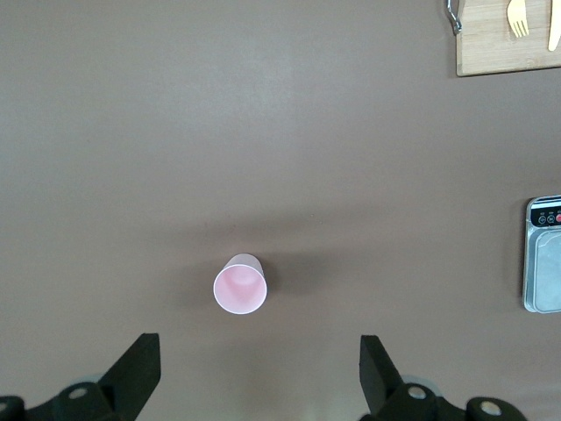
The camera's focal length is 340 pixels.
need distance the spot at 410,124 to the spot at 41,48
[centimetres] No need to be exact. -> 55 centimetres.
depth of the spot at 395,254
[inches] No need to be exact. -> 22 inches.
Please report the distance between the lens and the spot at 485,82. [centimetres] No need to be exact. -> 52 centimetres.
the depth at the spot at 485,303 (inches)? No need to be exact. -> 23 inches.
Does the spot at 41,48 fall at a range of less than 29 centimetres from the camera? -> No.
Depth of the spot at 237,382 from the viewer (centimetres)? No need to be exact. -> 60 centimetres.
